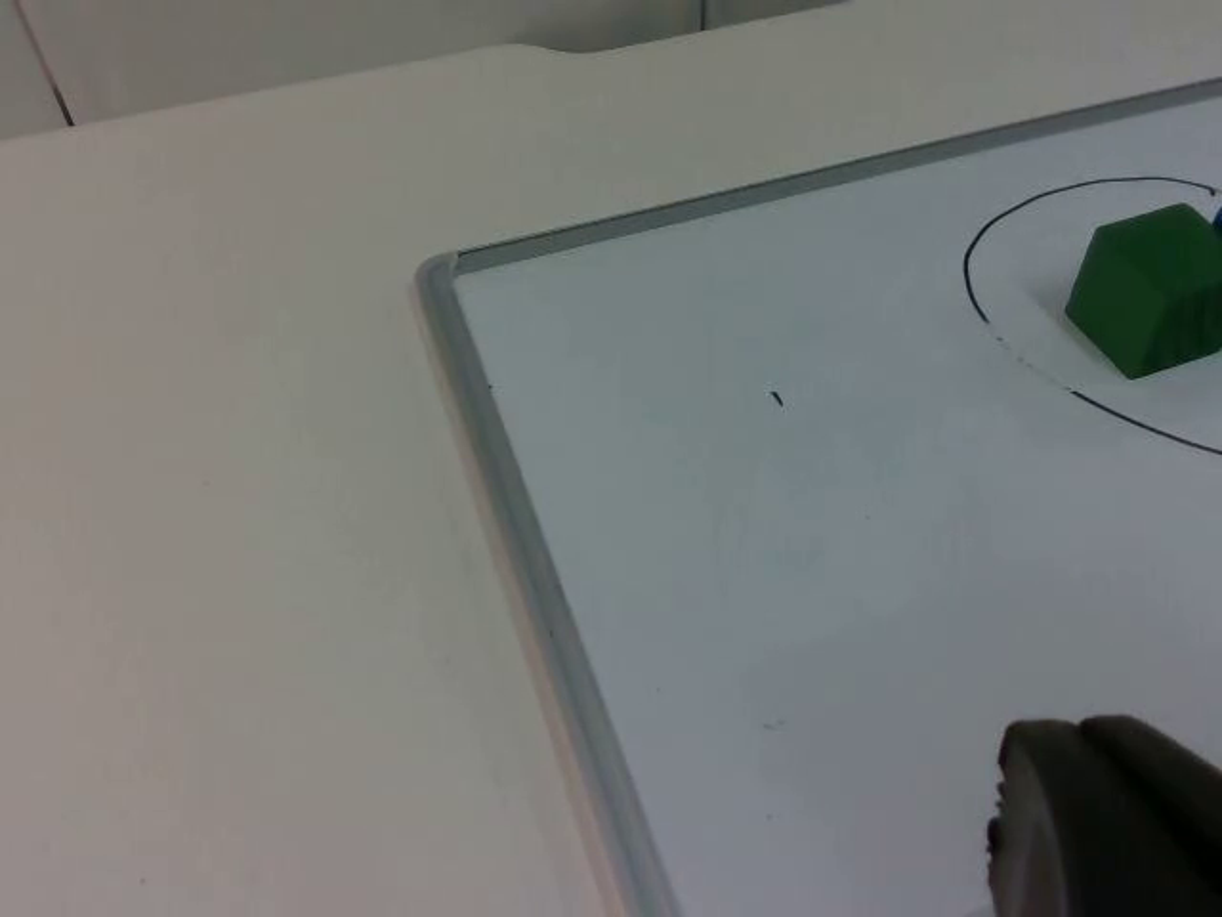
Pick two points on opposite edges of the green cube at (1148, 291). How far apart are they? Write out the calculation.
Physical span ≈ 6.6 cm
Opposite edges: (1128, 220), (1170, 365)
Span in pixels = √((1170 − 1128)² + (365 − 220)²) = 151 px
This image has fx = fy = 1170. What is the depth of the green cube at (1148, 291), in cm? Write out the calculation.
Distance = focal length × physical span ÷ span in pixels = 1170 × 6.6 ÷ 151 = 51.1 cm
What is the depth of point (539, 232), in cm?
60.8
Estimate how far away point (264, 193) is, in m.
0.634
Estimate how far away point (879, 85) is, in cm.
69.2
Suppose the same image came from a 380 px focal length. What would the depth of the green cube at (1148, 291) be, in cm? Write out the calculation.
Distance = focal length × physical span ÷ span in pixels = 380 × 6.6 ÷ 151 = 16.6 cm
